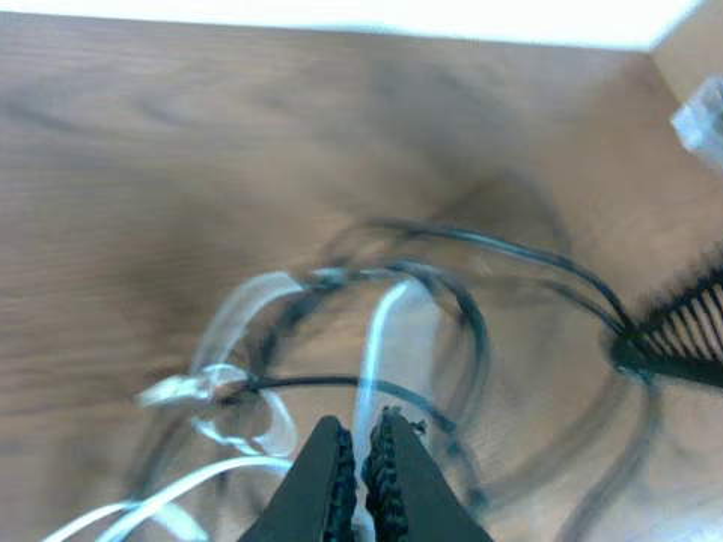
which is nearer, pixel (499,92) or pixel (160,330)
Options: pixel (499,92) | pixel (160,330)
Answer:
pixel (160,330)
which one is more distant pixel (164,318) or pixel (405,214)
Options: pixel (405,214) | pixel (164,318)
Answer:
pixel (405,214)
Could you estimate how far pixel (607,459) is from the camera?
Options: 43.6cm | 31.0cm
Answer:
43.6cm
Is it more than 76cm from the camera to pixel (365,106)?
Options: Yes | No
Answer:
No
